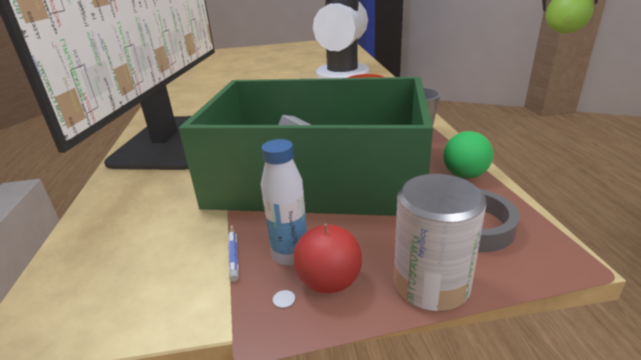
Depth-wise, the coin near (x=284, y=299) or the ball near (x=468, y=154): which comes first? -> The coin
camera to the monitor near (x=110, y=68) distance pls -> 56.3 cm
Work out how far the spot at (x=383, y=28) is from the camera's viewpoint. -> 277.6 cm
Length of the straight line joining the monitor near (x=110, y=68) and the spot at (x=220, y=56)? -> 83.7 cm
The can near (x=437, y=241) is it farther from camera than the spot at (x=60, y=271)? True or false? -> False
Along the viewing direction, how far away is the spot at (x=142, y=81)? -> 64.1 cm
